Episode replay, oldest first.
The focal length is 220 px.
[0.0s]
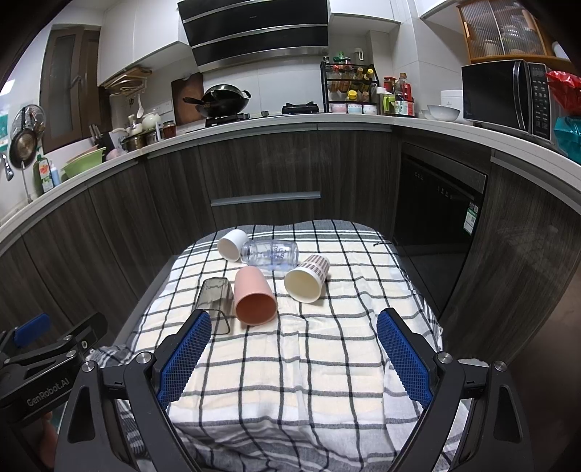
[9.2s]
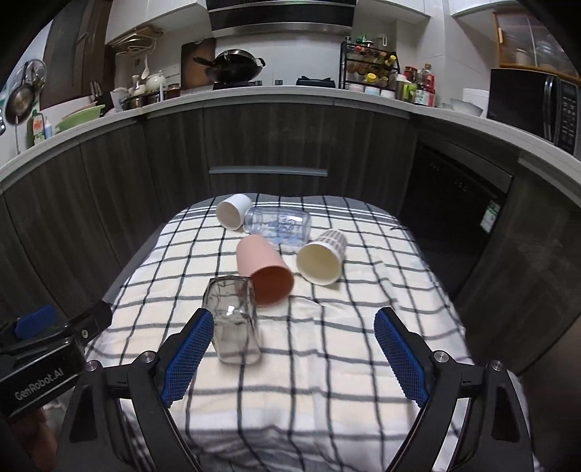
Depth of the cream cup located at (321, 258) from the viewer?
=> about 34.4 centimetres
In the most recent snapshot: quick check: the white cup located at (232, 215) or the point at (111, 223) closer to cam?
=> the white cup located at (232, 215)
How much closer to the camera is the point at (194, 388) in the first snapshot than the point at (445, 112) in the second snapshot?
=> 26.3 centimetres
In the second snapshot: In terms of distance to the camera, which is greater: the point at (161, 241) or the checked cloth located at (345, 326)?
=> the point at (161, 241)
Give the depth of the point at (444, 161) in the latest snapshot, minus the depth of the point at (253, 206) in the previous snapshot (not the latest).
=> -51.9 centimetres
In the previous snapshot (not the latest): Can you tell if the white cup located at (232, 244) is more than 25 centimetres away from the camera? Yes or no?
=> yes
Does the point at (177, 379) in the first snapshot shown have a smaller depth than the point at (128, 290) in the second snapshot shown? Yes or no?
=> yes
